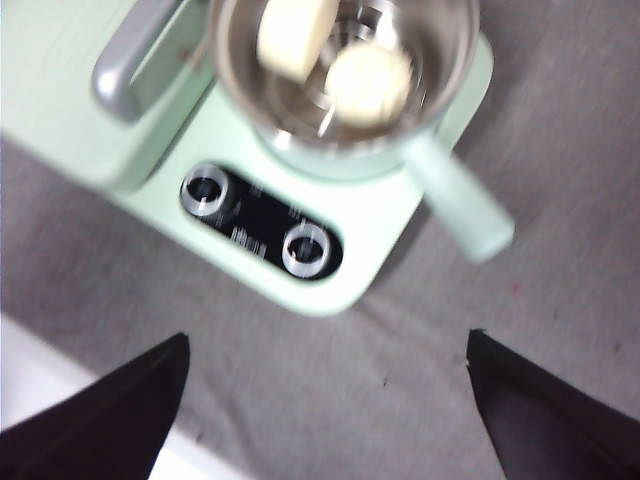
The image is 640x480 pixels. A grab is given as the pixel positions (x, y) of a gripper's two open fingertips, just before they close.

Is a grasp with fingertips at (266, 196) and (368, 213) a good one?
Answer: No

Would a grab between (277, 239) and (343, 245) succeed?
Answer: Yes

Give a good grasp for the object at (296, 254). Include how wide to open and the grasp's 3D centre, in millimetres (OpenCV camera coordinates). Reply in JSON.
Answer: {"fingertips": [[265, 246], [353, 257]], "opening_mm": 64, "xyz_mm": [-14, 10, 324]}

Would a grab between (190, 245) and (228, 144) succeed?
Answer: No

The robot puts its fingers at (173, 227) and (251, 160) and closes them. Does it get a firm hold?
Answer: No

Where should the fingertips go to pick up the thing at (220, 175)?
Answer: [[197, 147], [228, 241]]

